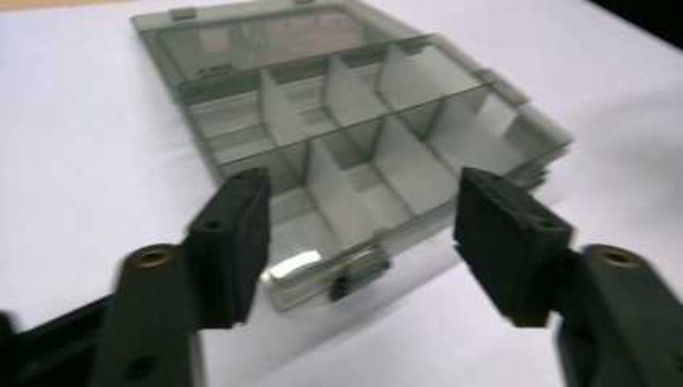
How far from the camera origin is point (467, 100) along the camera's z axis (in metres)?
0.236

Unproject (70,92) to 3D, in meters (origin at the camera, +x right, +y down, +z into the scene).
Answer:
(-0.179, -0.066, 0.229)

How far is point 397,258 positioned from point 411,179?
0.147ft

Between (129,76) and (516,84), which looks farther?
(516,84)

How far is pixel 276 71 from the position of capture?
0.215 m

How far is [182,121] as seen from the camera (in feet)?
0.751

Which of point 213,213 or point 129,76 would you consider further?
point 129,76

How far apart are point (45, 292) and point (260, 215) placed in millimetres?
132

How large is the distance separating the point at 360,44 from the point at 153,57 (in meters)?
0.171

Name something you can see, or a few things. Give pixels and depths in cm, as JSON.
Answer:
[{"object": "box", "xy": [355, 200], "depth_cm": 15.7}]

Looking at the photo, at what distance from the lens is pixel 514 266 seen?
7.7cm

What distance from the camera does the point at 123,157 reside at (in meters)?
0.204

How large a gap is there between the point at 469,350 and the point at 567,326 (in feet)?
0.352

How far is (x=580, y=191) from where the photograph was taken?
0.245 metres

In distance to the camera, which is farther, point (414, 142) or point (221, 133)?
point (221, 133)

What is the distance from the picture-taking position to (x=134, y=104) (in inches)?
9.14

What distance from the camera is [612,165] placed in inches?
10.59

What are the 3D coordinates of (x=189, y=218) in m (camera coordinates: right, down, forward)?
(-0.081, 0.014, 0.186)
